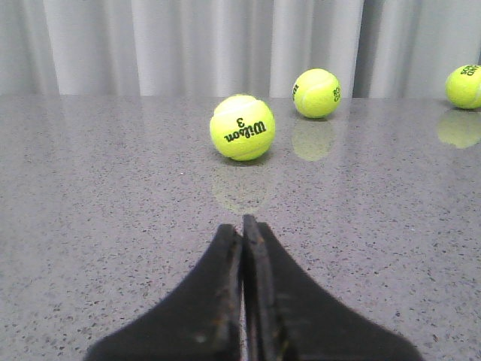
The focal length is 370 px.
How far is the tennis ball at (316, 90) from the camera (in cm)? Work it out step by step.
Real span ≈ 6.3 cm
Edge pixels: (316, 68), (316, 117)
Span in pixels = 117 − 68 = 49 px
Distance from the camera = focal length × real span / span in pixels = 370 × 6.3 / 49 = 47.6 cm
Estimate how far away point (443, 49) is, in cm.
60.4
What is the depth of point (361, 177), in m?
0.351
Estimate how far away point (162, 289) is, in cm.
21.3
